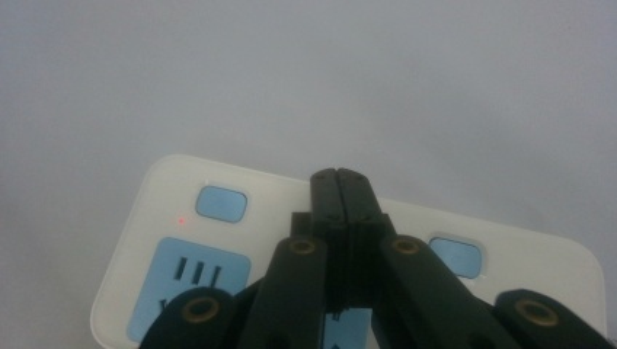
What depth does the camera see the spot at pixel (211, 234) at? (Unit: cm)
Answer: 11.2 cm.
What depth does the camera see the spot at pixel (566, 300) at? (Unit: cm)
Answer: 10.4 cm.
What depth does the camera see the spot at pixel (331, 202) at? (Unit: cm)
Answer: 8.6 cm.
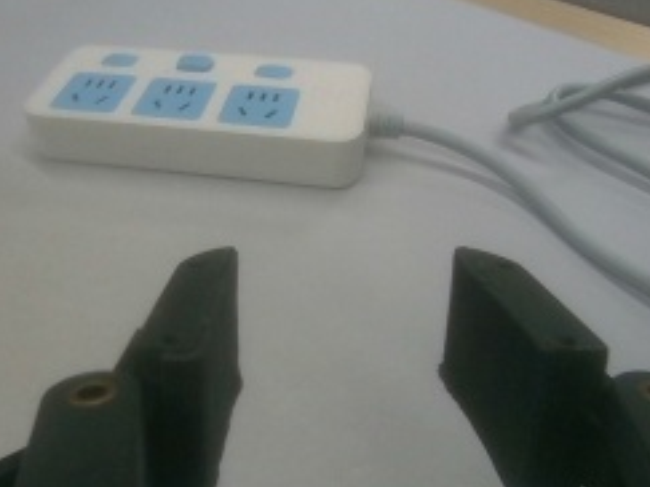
What depth does the camera see the spot at pixel (4, 258) at? (Unit: cm)
Answer: 24.5 cm.
What depth does the camera see the spot at pixel (536, 151) at? (Unit: cm)
Answer: 30.9 cm.
What depth does the camera see the spot at pixel (314, 231) at? (Unit: cm)
Answer: 26.2 cm.
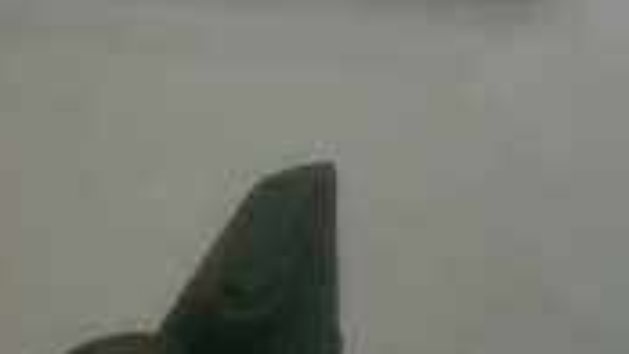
What depth does the camera see the spot at pixel (254, 77) at? (Unit: cm)
Answer: 22.8 cm.
What depth does the camera see the spot at pixel (121, 229) at? (Unit: cm)
Answer: 20.9 cm.
What depth does the camera see the spot at pixel (406, 269) at? (Unit: cm)
Answer: 18.8 cm.
